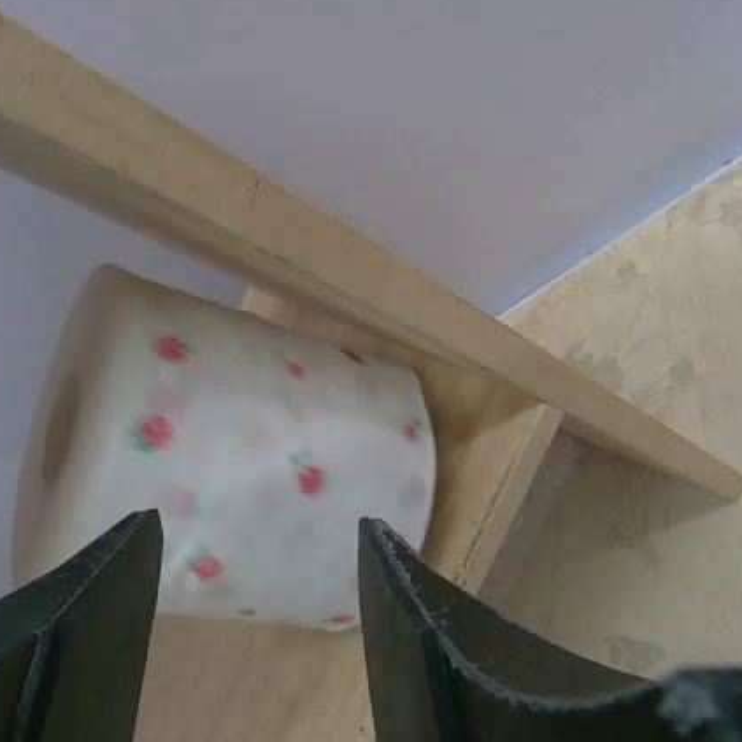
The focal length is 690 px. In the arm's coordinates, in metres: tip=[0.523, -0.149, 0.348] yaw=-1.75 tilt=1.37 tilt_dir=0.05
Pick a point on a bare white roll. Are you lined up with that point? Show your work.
Bare white roll: at (267, 435)
Spot straight below the gripper: (740, 636)
Offset right in the picture ≈ -0.038 m
Offset up in the picture ≈ 0.043 m
Picture right, in the arm's axes = (cos(yaw), sin(yaw)) = (cos(-1.75), sin(-1.75)) = (-0.178, -0.984)
Picture up, in the arm's axes = (-sin(yaw), cos(yaw)) = (0.984, -0.178)
Move = offset right × picture right + offset up × picture up = -0.038 × (-0.178, -0.984) + 0.043 × (0.984, -0.178) = (0.049, 0.030) m
New position = tip + move = (0.523, -0.149) + (0.049, 0.030) = (0.572, -0.119) m
Distance to move = √(0.049² + 0.030²) = 0.057 m
Lined up (within 0.02 m)? 0.057 ≥ 0.02, so no
